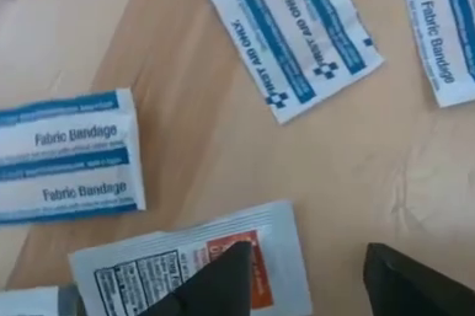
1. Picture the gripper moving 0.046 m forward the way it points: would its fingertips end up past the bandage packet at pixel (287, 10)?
Yes.
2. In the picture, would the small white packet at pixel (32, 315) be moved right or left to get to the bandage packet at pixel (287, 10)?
Right.
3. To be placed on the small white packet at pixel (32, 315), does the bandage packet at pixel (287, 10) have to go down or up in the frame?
Down.
